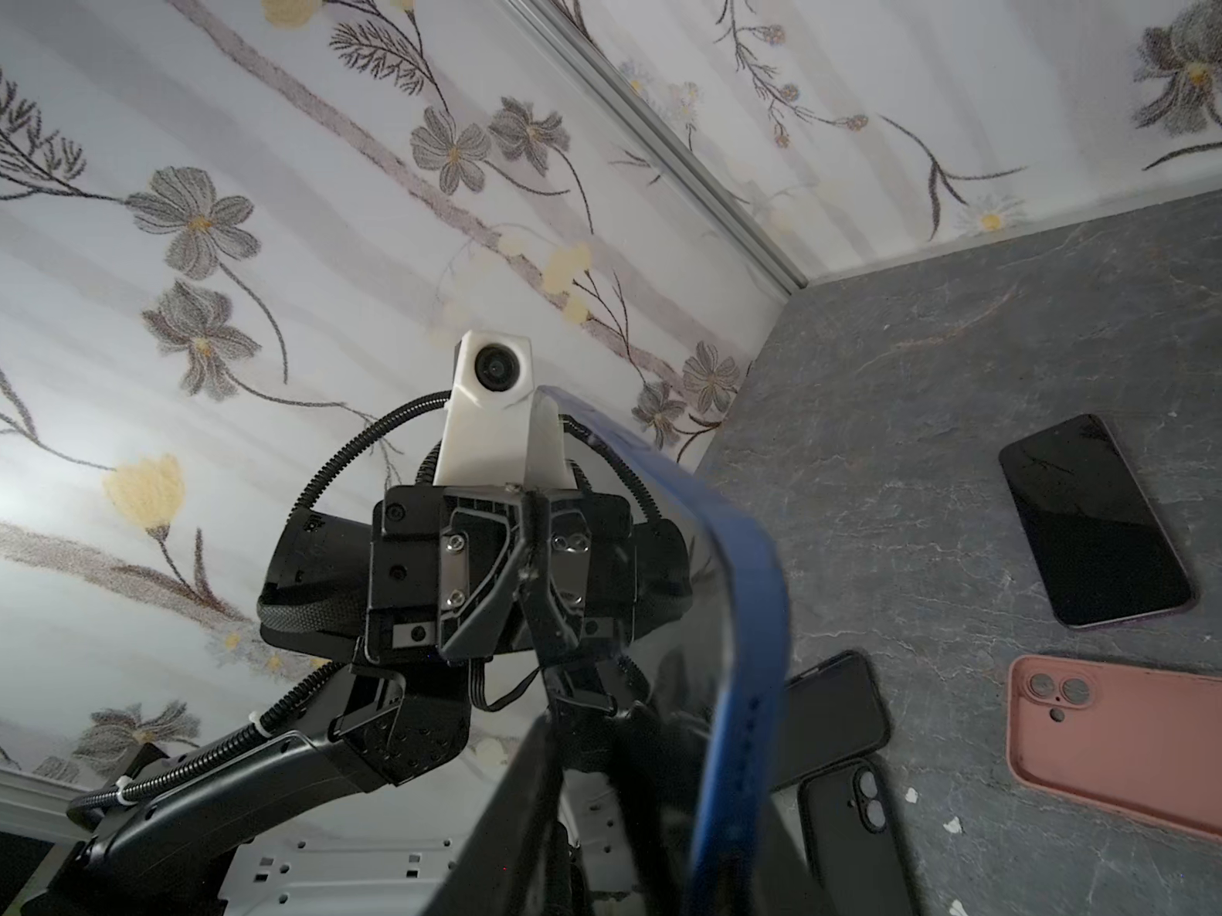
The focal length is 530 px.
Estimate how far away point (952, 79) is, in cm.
50.1
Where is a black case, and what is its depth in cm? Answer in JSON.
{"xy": [856, 863], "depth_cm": 37.2}
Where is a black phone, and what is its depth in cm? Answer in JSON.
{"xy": [1113, 574], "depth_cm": 33.5}
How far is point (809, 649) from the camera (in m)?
0.493
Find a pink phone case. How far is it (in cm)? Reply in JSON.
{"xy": [1211, 758], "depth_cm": 27.0}
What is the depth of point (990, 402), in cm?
47.4
